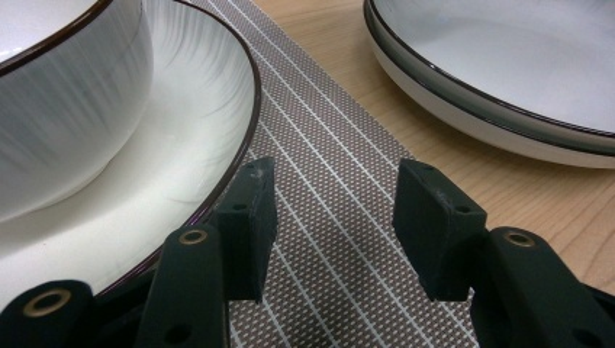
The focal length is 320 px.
* **foreground pick, pixel (54, 231) vs pixel (256, 151):** Pixel (54, 231).
* **true distance the striped mat near (341, 218) to pixel (476, 57):** 13.0 centimetres.
* **distance camera to pixel (583, 67):** 17.7 centimetres.
* **pixel (476, 57) to pixel (318, 264) depth separation:** 6.5 centimetres.
* **the striped mat near (341, 218) distance from viewpoint:** 12.5 centimetres.
* **estimated depth of pixel (338, 173):** 13.8 centimetres.
* **point-to-point distance pixel (338, 173)–pixel (583, 67):** 16.0 centimetres.
* **distance camera to pixel (528, 74):** 17.1 centimetres.
